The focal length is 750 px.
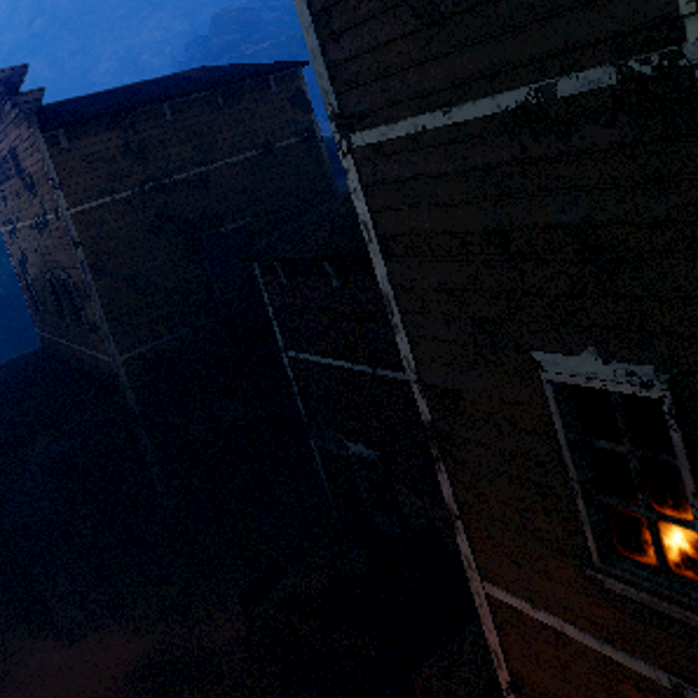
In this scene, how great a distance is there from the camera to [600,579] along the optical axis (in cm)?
575

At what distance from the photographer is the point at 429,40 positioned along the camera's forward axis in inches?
186

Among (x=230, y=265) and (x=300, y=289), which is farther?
(x=230, y=265)

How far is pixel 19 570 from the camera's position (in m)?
19.4

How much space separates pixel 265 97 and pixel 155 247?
18.1 ft

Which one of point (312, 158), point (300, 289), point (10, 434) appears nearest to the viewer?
point (300, 289)

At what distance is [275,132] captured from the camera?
21.2 metres

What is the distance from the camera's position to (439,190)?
17.3 feet

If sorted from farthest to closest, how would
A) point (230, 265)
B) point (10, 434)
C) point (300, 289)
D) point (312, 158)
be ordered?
point (230, 265), point (312, 158), point (10, 434), point (300, 289)

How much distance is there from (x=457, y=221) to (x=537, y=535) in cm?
251

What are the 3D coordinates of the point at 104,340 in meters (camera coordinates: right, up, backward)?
(-6.41, 0.33, -19.47)

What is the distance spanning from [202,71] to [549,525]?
18.9 m

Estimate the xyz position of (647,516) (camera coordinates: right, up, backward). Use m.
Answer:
(1.88, -1.00, -5.15)

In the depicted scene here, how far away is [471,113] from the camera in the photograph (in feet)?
15.4

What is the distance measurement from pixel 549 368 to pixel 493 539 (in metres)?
2.06

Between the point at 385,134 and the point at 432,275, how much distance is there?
3.70 feet

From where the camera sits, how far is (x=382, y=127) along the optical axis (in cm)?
544

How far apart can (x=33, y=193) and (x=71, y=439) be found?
11.0m

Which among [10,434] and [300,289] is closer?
[300,289]

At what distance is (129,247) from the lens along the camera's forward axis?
19.2 meters

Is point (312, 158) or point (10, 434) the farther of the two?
point (312, 158)

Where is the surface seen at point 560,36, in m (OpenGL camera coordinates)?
(1.16, 1.73, -3.95)

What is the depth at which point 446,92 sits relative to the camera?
4.82 m
